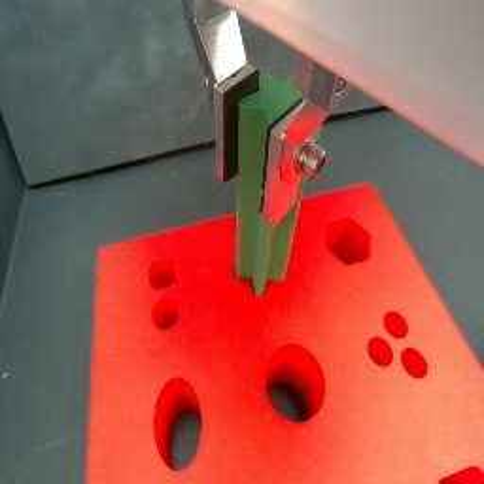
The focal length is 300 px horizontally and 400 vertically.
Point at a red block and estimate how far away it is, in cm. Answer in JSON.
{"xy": [392, 390], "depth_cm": 16.7}
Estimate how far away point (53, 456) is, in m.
0.199
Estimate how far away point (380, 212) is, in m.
0.232
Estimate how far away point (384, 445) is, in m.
0.152
